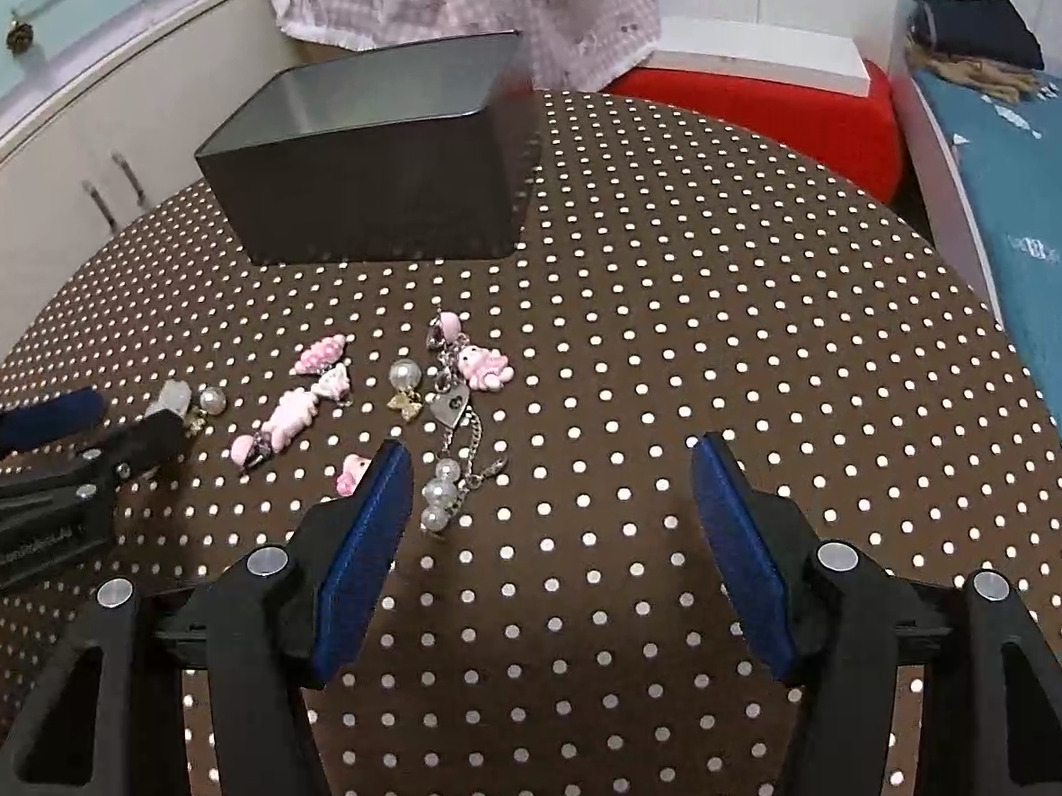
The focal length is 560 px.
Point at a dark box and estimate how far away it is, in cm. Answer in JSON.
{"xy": [393, 154], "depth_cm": 20.2}
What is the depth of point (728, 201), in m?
0.244
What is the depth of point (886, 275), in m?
0.203
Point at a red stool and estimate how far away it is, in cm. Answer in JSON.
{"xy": [853, 134], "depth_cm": 106.6}
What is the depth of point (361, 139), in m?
0.197
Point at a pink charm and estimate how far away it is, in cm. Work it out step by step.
Pixel: (483, 365)
Edge pixels: (457, 366), (513, 372)
Size in the image = √((513 − 457)² + (372 − 366)²) = 56 px
Actual size ≈ 1.9 cm
Depth = focal length × actual size ÷ size in the image = 560 × 1.9 ÷ 56 = 19.0 cm
